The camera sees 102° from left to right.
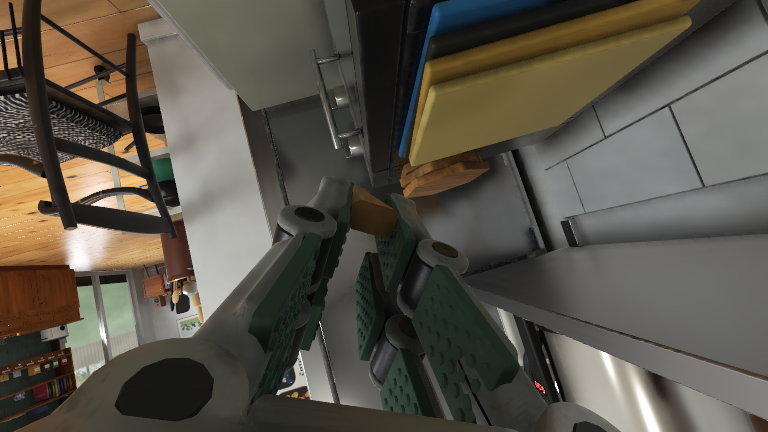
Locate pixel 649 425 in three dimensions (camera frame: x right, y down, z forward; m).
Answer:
(0.249, 0.196, 0.295)

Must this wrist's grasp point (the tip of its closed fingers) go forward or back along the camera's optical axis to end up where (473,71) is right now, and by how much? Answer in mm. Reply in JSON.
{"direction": "forward", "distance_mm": 85}

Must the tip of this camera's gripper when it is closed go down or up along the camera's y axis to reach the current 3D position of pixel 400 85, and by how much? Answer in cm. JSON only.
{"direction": "up", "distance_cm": 12.5}

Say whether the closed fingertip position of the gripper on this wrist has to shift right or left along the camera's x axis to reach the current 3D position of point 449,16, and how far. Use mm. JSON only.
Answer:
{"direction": "right", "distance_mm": 50}

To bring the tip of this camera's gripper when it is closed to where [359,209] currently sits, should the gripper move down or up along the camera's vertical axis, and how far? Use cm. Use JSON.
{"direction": "up", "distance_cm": 1.8}

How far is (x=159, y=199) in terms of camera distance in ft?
4.406

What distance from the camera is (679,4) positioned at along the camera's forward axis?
0.204m

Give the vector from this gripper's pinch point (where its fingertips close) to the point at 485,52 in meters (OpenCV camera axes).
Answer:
(0.076, -0.119, 0.071)

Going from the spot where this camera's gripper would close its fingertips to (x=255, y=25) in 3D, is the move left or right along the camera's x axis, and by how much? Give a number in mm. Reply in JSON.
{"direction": "left", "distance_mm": 185}

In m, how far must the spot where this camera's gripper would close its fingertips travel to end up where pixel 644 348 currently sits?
0.178

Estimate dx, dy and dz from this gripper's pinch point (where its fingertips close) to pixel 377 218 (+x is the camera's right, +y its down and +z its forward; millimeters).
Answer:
(10, -15, -20)

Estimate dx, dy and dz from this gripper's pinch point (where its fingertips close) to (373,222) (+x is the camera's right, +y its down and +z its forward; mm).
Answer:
(9, -14, -20)

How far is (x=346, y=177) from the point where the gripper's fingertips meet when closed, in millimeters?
605

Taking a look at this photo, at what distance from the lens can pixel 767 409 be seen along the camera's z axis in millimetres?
124

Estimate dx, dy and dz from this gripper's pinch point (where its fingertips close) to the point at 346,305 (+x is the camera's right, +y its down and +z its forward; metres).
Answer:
(-0.069, 0.177, 0.554)

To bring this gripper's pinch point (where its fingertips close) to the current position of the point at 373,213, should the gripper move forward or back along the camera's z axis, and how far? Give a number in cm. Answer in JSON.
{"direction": "back", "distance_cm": 2.1}

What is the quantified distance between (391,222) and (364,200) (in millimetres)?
12

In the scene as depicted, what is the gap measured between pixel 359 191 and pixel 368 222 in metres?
0.053

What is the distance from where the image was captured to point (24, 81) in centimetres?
98.8
